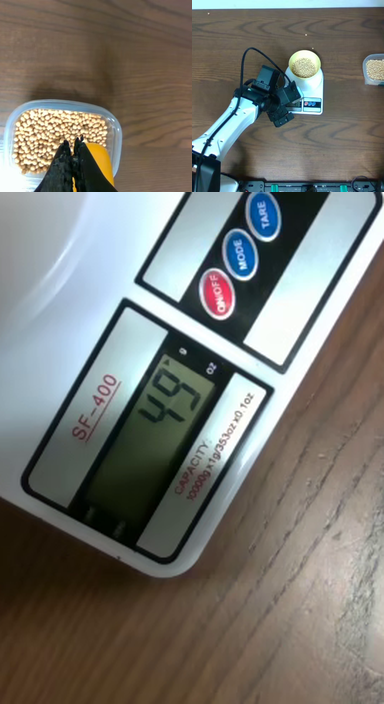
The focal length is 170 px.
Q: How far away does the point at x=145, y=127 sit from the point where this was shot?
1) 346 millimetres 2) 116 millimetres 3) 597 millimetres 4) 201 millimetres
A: 1
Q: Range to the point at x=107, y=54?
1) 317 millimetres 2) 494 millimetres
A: 1
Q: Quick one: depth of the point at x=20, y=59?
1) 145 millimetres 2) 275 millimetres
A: 2
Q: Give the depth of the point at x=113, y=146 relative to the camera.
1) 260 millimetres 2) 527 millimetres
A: 1
